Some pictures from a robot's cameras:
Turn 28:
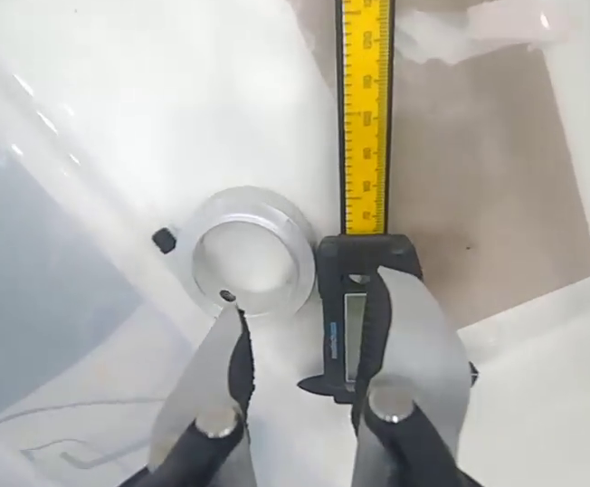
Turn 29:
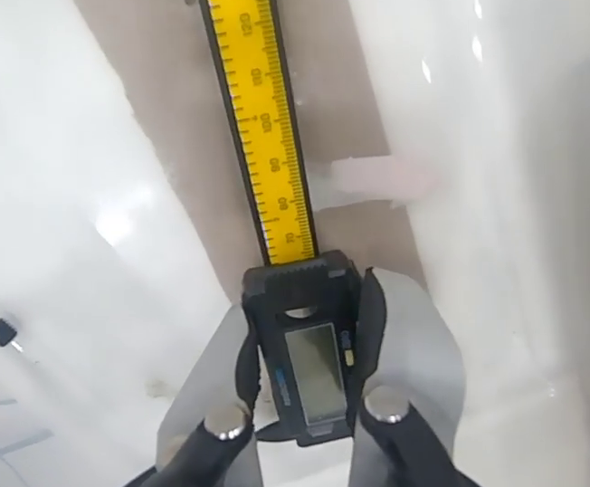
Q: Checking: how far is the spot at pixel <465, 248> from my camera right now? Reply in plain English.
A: 129 mm from the camera.
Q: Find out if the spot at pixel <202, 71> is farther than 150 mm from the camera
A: nope
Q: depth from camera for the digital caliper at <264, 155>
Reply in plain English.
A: 104 mm or so.
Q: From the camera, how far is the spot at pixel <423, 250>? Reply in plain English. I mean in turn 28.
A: Maybe 156 mm.
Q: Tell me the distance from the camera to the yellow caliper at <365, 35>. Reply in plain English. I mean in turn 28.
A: Approximately 125 mm.
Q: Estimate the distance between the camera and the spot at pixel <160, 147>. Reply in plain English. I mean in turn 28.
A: It's roughly 150 mm from the lens.
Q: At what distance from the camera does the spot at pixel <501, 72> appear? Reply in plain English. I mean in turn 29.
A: Around 109 mm.
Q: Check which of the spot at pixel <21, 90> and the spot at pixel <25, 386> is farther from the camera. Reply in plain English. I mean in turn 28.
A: The spot at pixel <25, 386>.
